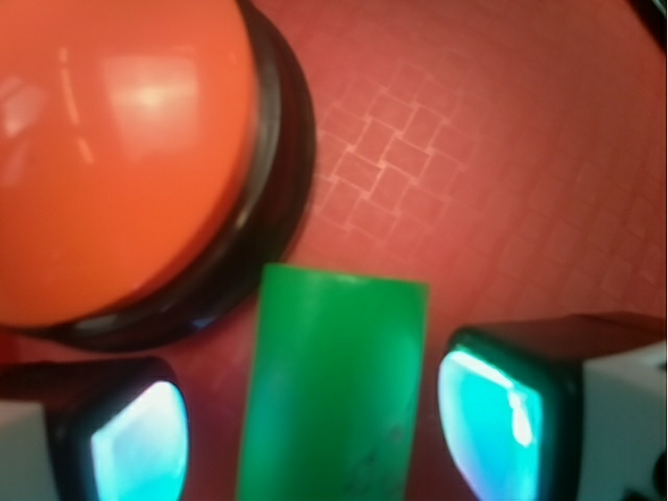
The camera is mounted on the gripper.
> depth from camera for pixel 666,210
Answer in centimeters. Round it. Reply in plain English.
Seen from the camera, pixel 666,210 lies at a depth of 10 cm.
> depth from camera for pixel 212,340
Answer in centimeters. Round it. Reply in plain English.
Seen from the camera, pixel 212,340 lies at a depth of 10 cm.
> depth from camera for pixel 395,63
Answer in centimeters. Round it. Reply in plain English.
Seen from the camera, pixel 395,63 lies at a depth of 11 cm.
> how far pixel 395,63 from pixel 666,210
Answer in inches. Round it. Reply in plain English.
Taking depth into account, pixel 395,63 and pixel 666,210 are 4 in apart.
